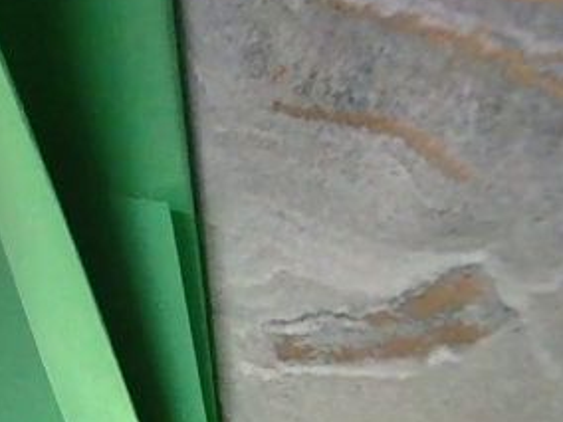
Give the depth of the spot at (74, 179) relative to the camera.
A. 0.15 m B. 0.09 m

B

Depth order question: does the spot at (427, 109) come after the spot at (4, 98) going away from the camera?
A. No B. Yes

A

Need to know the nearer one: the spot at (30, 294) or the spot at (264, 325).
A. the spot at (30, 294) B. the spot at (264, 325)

B

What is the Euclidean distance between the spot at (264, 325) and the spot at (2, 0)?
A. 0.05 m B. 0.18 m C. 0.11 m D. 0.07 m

A

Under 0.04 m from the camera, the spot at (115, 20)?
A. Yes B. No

B

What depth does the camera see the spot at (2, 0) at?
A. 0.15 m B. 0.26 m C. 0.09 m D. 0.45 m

C

